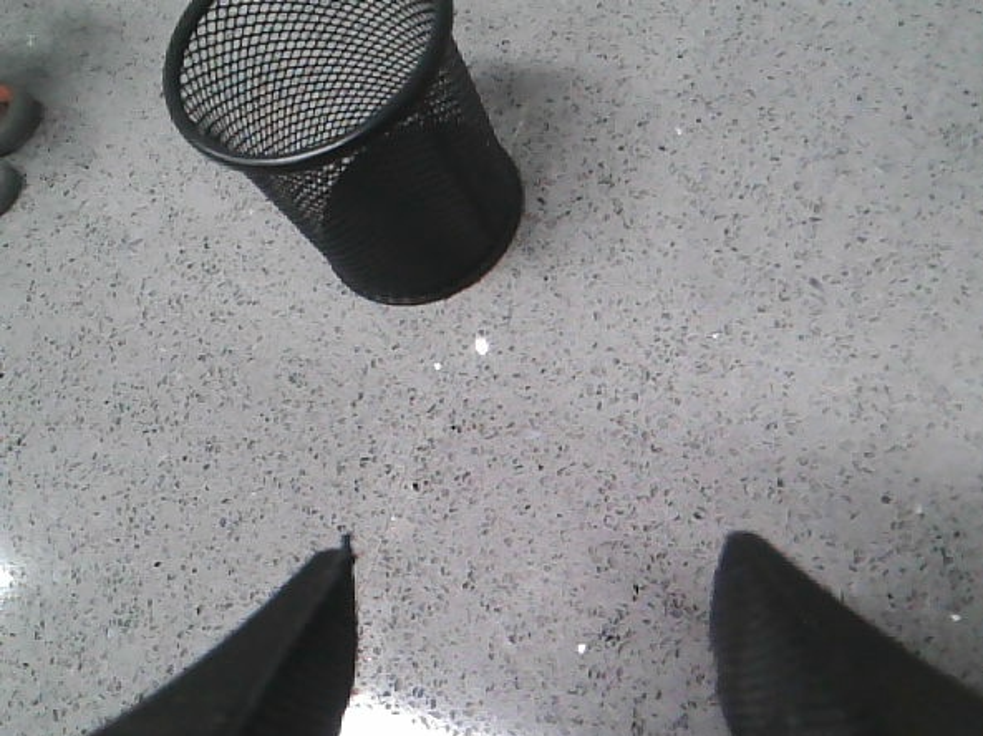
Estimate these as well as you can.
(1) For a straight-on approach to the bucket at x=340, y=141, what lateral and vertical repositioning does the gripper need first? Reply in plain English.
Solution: 0.05 meters left and 0.05 meters up to line up with the bucket at x=340, y=141.
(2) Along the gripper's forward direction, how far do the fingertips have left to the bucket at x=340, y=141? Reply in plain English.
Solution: The bucket at x=340, y=141: 0.13 meters.
